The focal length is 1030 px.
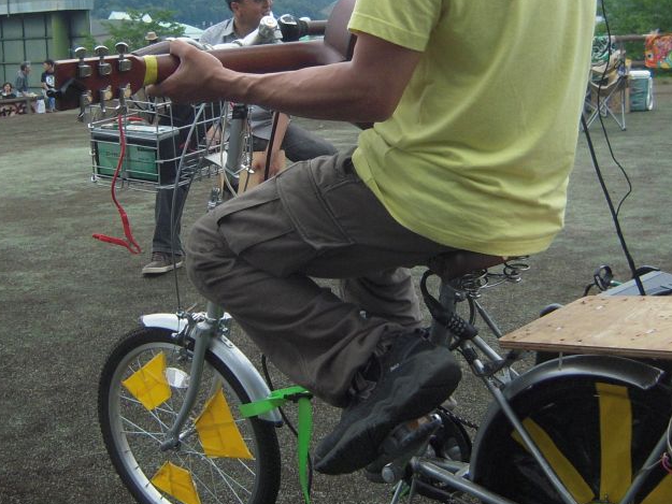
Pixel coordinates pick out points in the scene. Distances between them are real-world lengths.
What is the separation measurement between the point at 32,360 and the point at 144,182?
155cm

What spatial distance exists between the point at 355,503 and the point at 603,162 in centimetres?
814

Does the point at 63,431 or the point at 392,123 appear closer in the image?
the point at 392,123

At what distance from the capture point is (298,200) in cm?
251

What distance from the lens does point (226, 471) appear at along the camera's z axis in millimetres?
3382

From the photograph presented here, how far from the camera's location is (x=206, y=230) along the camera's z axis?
2.68 meters

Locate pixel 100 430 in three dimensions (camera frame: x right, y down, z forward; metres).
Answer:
(-0.91, 0.69, 3.96)

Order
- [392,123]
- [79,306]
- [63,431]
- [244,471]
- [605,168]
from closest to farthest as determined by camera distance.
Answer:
[392,123] → [244,471] → [63,431] → [79,306] → [605,168]

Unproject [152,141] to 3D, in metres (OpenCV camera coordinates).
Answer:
(-0.73, -0.44, 4.06)

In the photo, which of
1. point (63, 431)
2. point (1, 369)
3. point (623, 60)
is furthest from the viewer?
point (623, 60)

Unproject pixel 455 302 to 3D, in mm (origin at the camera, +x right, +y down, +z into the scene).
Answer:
(292, 123, 2530)

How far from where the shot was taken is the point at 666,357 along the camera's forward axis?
6.68ft

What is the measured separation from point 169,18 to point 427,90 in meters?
55.4

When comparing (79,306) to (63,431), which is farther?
(79,306)

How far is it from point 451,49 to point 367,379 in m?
0.89

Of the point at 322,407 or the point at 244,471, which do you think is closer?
the point at 244,471

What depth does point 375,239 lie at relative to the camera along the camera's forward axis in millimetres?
2450

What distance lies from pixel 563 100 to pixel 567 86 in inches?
1.3

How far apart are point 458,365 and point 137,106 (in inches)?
66.8

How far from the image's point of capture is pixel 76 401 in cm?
451

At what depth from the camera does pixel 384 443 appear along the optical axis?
2566 millimetres

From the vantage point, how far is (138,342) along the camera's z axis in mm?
3338

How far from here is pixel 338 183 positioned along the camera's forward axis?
2461 millimetres
